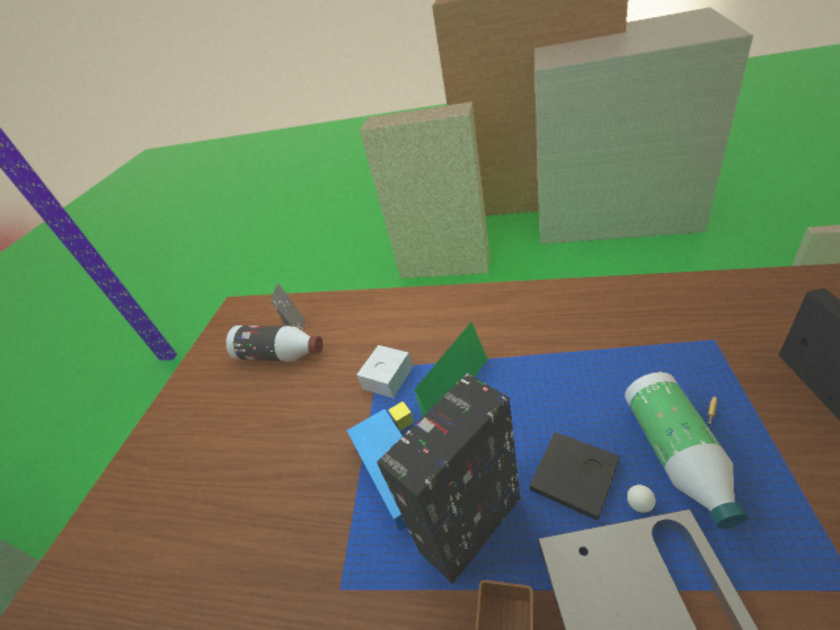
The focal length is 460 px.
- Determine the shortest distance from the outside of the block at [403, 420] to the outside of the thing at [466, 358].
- 16mm
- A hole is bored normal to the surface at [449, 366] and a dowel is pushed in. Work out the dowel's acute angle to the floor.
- 15°
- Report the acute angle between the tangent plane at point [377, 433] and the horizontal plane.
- 0°
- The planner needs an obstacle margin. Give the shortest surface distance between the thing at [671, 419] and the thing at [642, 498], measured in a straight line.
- 24mm
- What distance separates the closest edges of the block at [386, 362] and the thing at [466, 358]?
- 70mm
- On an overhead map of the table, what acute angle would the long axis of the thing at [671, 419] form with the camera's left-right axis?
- 84°
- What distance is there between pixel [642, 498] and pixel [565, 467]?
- 90mm
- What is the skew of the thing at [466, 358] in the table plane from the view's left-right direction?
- 54°
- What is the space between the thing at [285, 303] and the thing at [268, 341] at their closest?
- 15mm
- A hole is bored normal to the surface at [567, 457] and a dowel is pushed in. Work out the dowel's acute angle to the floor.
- 90°
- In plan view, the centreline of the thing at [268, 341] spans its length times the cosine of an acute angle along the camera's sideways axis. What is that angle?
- 13°
